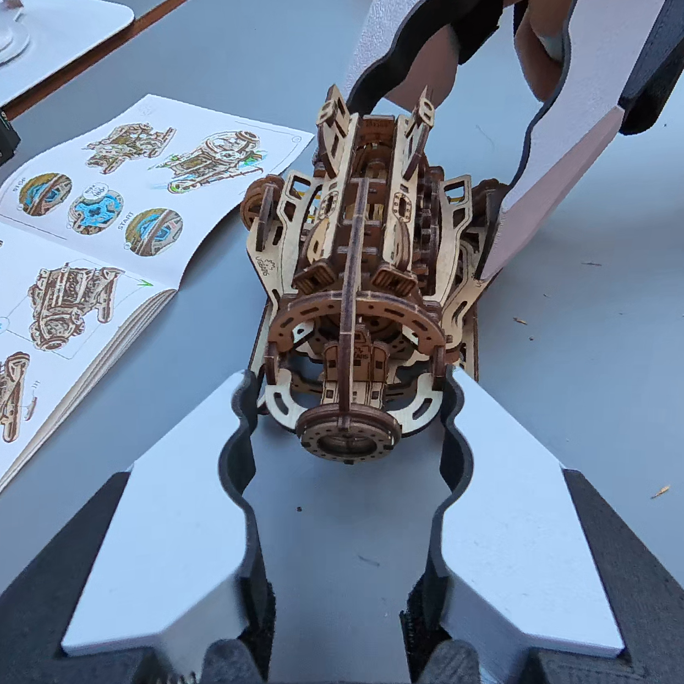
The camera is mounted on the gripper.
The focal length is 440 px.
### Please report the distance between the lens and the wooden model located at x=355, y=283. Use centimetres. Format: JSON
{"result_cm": 12.0}

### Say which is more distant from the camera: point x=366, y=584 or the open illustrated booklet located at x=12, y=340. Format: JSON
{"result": "open illustrated booklet located at x=12, y=340"}

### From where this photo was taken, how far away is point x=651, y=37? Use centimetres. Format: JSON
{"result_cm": 14.8}

